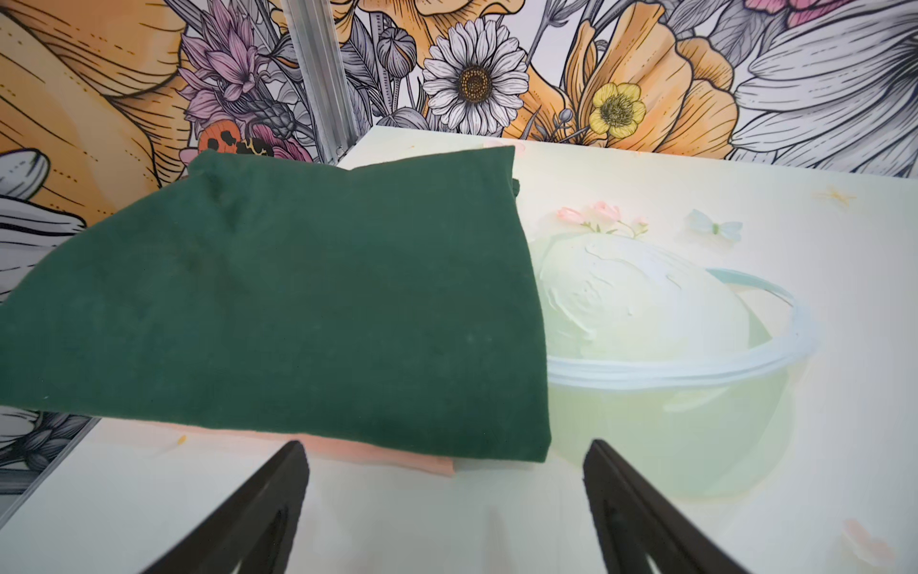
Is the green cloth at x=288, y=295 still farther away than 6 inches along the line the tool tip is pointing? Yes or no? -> No
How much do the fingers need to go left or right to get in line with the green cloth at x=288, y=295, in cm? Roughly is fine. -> It comes to 9 centimeters left.
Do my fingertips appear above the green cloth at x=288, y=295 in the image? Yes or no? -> No.
